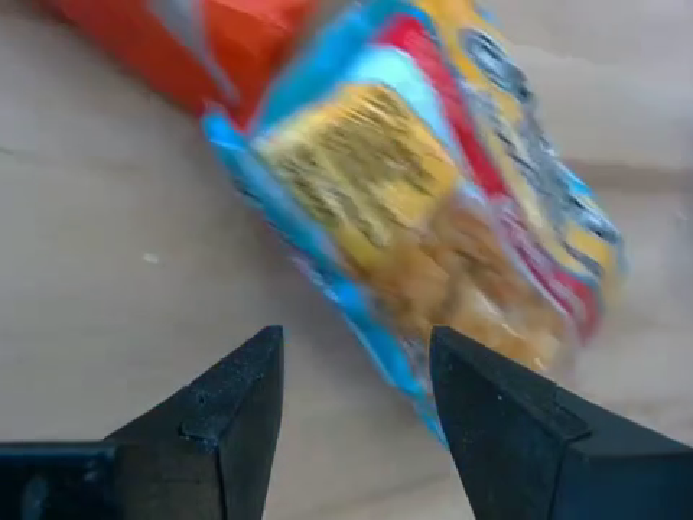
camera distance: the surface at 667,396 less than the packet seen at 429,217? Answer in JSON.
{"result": false}

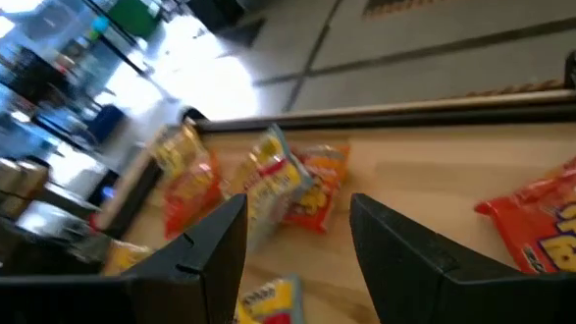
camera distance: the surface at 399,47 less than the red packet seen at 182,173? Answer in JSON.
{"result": false}

